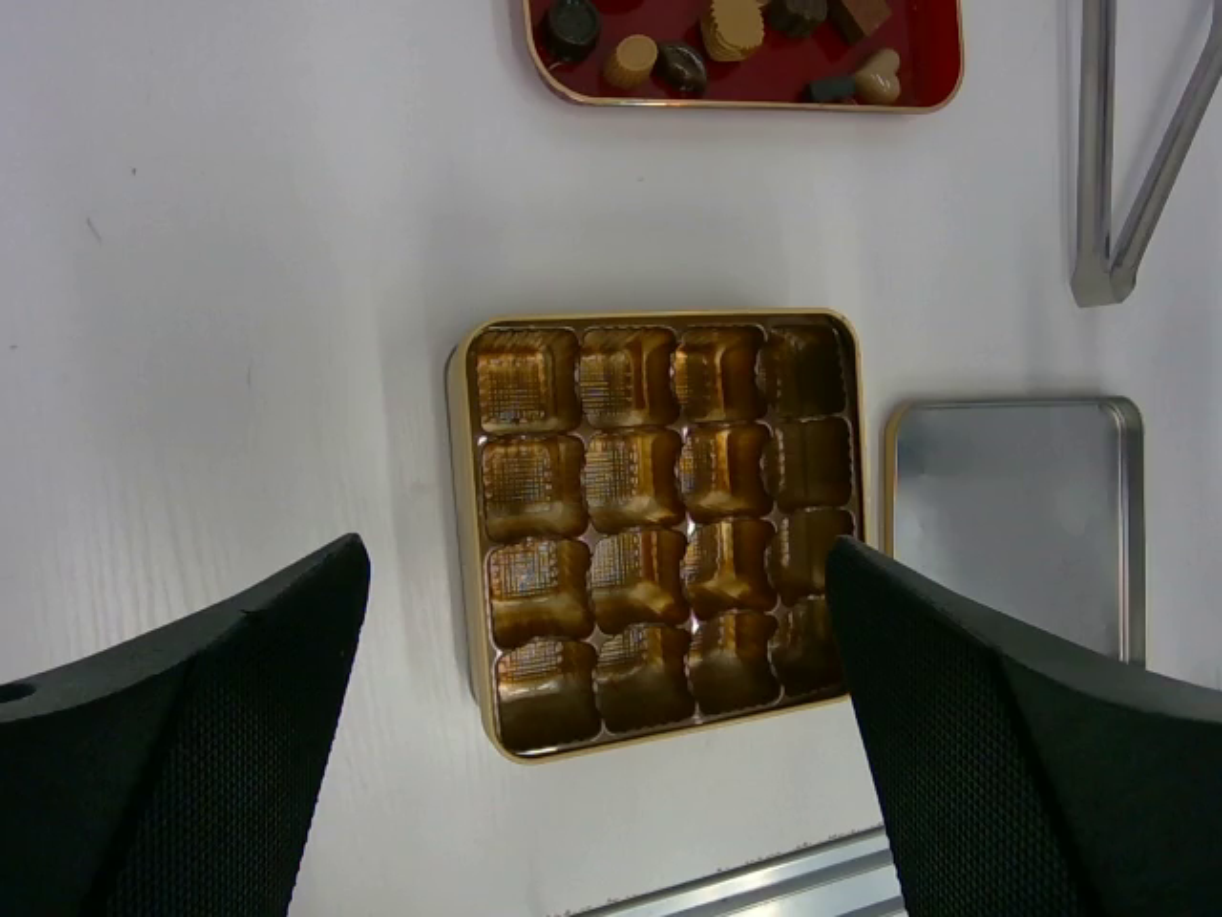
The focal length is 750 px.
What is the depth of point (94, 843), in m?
0.069
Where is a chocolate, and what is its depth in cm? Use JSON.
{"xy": [680, 65], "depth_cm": 35.4}
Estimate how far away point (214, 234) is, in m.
0.309
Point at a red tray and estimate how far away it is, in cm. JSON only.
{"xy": [923, 29], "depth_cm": 40.5}
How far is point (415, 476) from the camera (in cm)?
33.7
